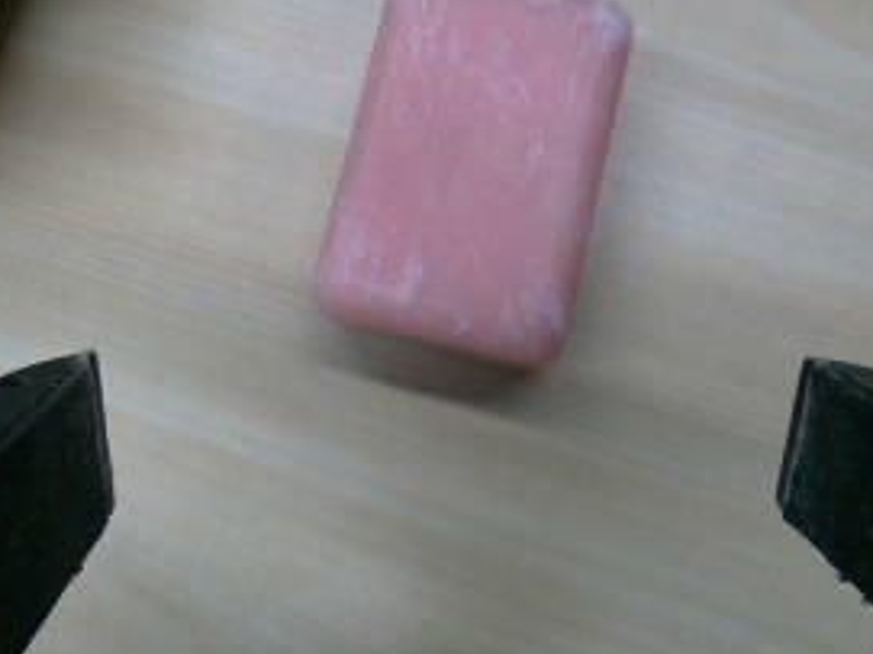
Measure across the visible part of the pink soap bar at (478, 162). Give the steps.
Real size: about 4.9 cm
Edges: (357, 133), (598, 192)
Size in the image = sqrt((598 - 357)^2 + (192 - 133)^2) = 248 px
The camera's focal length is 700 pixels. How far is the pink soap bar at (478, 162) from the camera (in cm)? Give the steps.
Depth = focal length * real size / size in the image = 700 * 4.9 / 248 = 13.8 cm
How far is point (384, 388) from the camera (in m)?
0.166
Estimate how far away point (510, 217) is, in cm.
13.5
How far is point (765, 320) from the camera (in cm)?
15.7
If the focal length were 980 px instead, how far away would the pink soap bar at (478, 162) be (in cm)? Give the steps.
Depth = focal length * real size / size in the image = 980 * 4.9 / 248 = 19.4 cm
